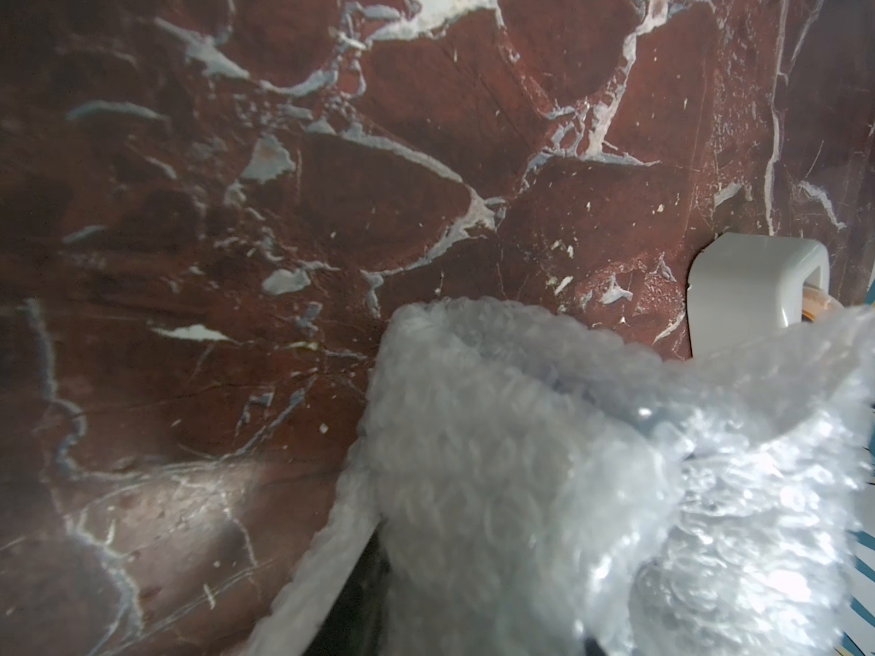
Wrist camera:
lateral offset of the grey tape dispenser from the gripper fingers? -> right: 162 mm
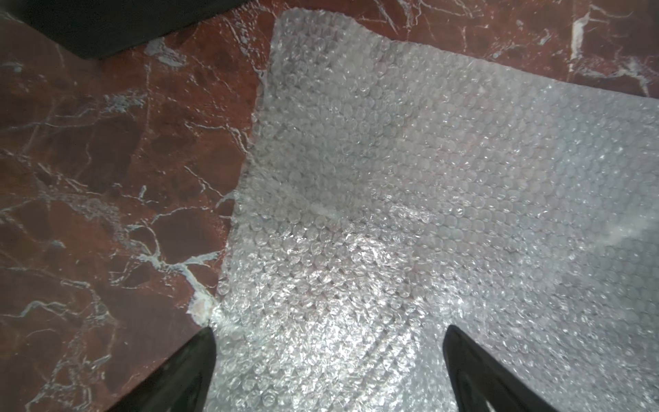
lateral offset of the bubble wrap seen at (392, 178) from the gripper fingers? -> right: 51 mm
